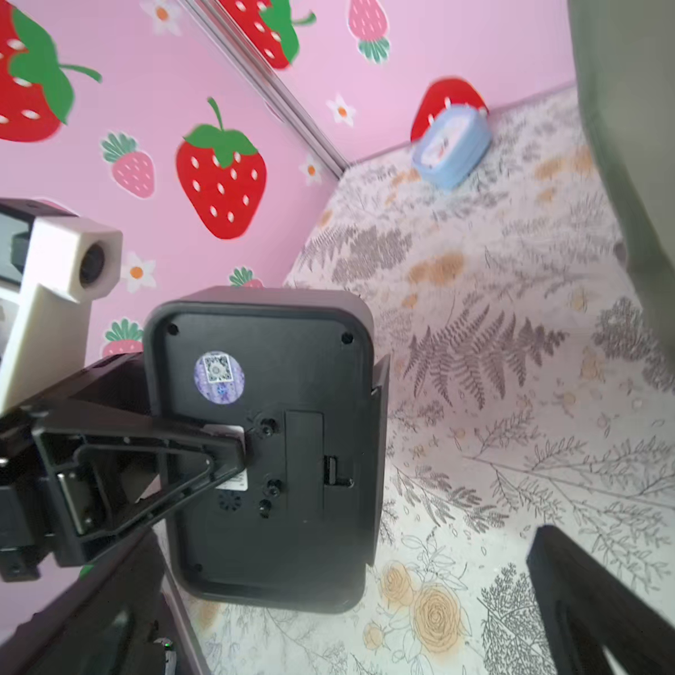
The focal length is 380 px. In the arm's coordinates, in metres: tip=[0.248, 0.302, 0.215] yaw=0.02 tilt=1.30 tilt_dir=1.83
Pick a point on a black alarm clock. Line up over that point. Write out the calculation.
Black alarm clock: at (298, 367)
Where the gripper would land: (599, 645)
Gap right in the picture ≈ -0.018 m
Gap up in the picture ≈ 0.058 m
Picture right, in the arm's axes = (cos(yaw), sin(yaw)) = (cos(0.02), sin(0.02)) = (1.000, 0.020)
Picture up, in the arm's axes = (-sin(yaw), cos(yaw)) = (-0.020, 1.000)
Move = gap right × picture right + gap up × picture up = -0.018 × (1.000, 0.020) + 0.058 × (-0.020, 1.000) = (-0.019, 0.058) m
Goal = tip + move = (0.248, 0.302) + (-0.019, 0.058) = (0.229, 0.360) m
Distance to move = √((-0.019)² + 0.058²) = 0.061 m
Lined up already (within 0.02 m)? 0.061 ≥ 0.02, so no
